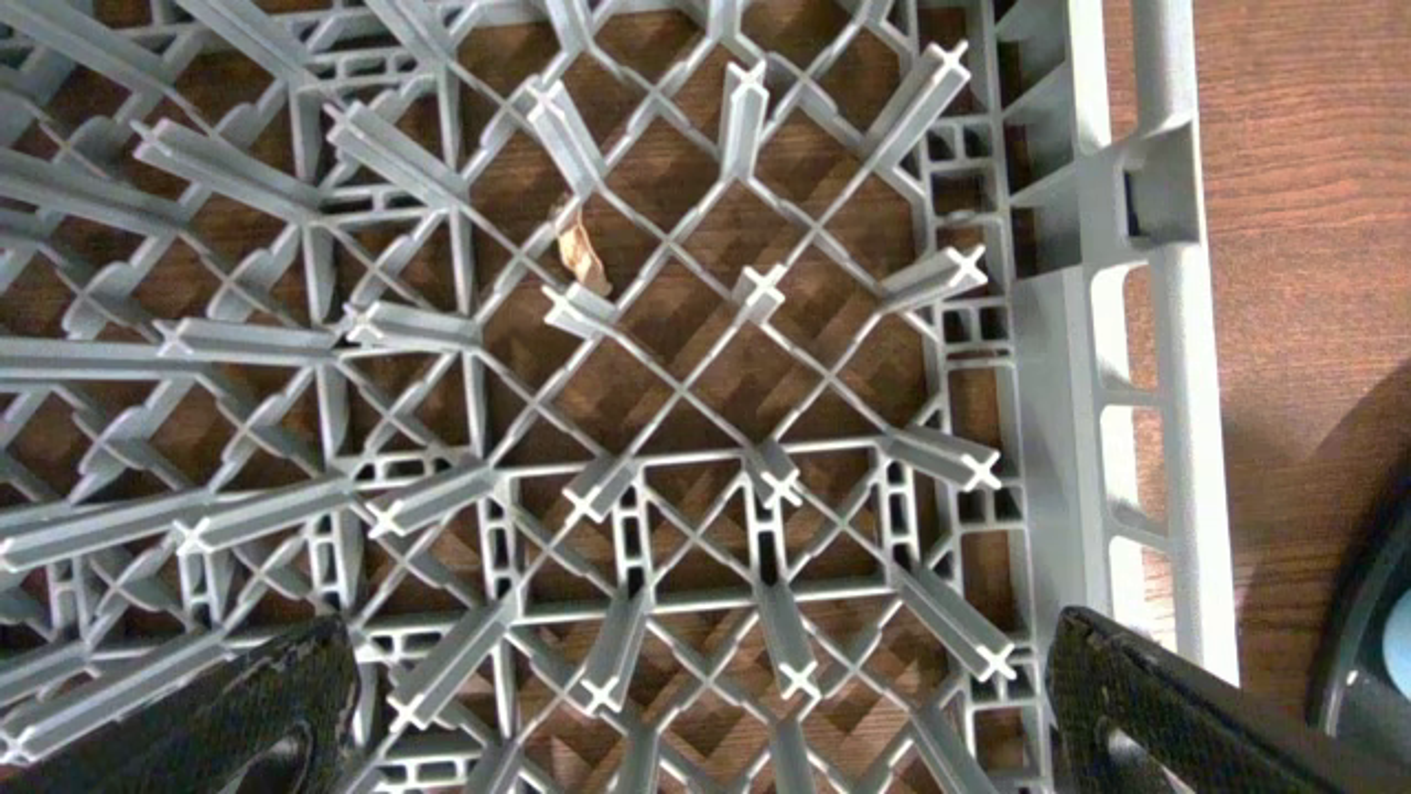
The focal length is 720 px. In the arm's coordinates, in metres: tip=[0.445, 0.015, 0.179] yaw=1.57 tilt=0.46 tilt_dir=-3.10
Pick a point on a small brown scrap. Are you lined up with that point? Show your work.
Small brown scrap: pixel (578, 250)
Where the gripper would land: (713, 488)
Offset right in the image ≈ -0.053 m
Offset up in the image ≈ 0.092 m
Image right, in the arm's axes = (cos(yaw), sin(yaw)) = (cos(1.57), sin(1.57)) = (0.001, 1.000)
Image up, in the arm's axes = (-sin(yaw), cos(yaw)) = (-1.000, 0.001)
Move = offset right × image right + offset up × image up = -0.053 × (0.001, 1.000) + 0.092 × (-1.000, 0.001) = (-0.092, -0.053) m
Goal = tip + move = (0.445, 0.015) + (-0.092, -0.053) = (0.353, -0.038) m
Length of the move = √((-0.092)² + (-0.053)²) = 0.106 m
Lined up (within 0.02 m)? 0.106 ≥ 0.02, so no
